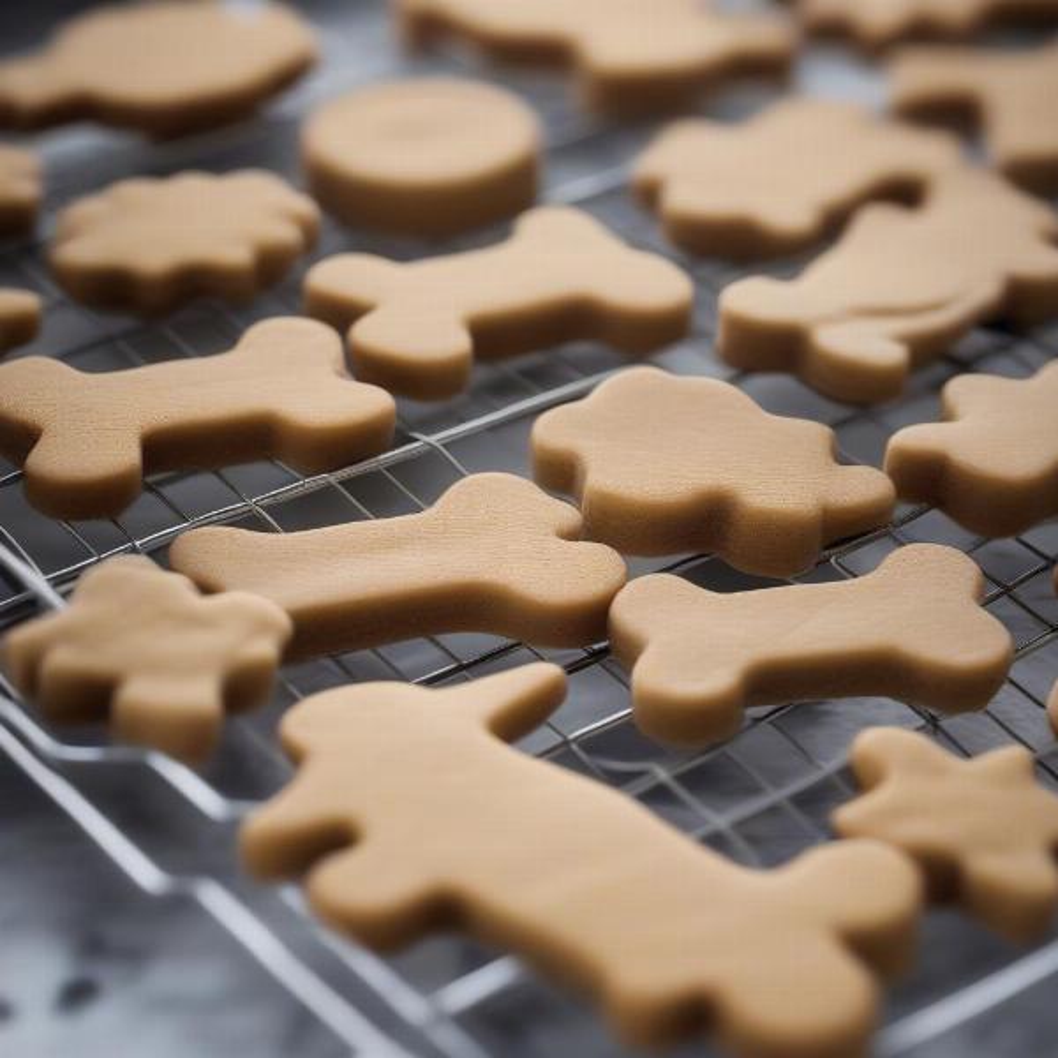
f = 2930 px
Input: Under 30cm from the camera, the dog treat at pixel (x=575, y=871)? True or false?
Output: false
Input: I'd like the distance from the camera to the point at (x=700, y=822).
Output: 47.1cm
Input: Can you tell me whether the round dog treat at pixel (x=180, y=240) or the point at (x=89, y=0) is closer to the camera?
Output: the round dog treat at pixel (x=180, y=240)
Input: Quick one: depth of the point at (x=492, y=736)?
Output: 45.7cm
Input: How far is the point at (x=605, y=852) from me, looking through this camera?
Output: 43.3cm
Input: What's the straight distance from the point at (x=700, y=822) over to the round dog treat at pixel (x=180, y=240)?
Output: 17.3cm
Input: What is the true 3D distance from the point at (x=492, y=736) to the dog treat at pixel (x=575, y=871)?
Output: 3.5cm
Input: Tell me how far it is between the point at (x=605, y=852) and the point at (x=89, y=0).
Output: 34.1cm
